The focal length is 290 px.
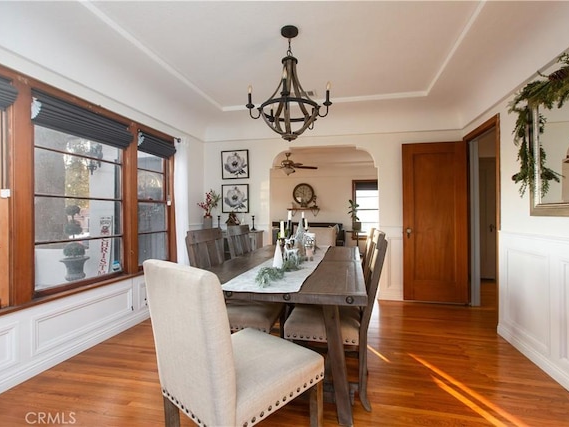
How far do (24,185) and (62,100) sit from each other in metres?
0.74

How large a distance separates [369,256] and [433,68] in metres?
1.91

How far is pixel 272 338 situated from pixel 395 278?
2.85 meters

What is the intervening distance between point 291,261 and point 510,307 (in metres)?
2.11

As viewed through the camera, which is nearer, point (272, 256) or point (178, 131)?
point (272, 256)

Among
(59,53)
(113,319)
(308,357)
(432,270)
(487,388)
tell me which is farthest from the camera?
(432,270)

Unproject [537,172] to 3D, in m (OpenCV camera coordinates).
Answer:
(1.91, -0.31, 2.14)

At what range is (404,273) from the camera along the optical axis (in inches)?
149

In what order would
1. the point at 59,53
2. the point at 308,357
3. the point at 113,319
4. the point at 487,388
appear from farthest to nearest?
the point at 113,319, the point at 59,53, the point at 487,388, the point at 308,357

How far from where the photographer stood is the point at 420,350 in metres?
2.42

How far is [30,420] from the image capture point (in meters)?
1.72

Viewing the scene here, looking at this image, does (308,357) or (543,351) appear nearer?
(308,357)

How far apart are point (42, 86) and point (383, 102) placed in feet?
10.7

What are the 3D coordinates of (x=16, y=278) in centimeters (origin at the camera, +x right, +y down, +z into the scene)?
(-185, 45, 210)

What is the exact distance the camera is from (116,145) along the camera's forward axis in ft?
9.63

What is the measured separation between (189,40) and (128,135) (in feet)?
4.00

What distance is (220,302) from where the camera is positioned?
3.50 ft

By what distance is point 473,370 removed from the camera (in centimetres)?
209

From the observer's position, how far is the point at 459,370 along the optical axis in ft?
6.87

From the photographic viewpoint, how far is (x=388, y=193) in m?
3.96

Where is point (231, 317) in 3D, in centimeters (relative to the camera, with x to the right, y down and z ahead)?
(-36, 71, 202)

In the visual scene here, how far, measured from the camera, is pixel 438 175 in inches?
145

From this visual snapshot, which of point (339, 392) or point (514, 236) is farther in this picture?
point (514, 236)
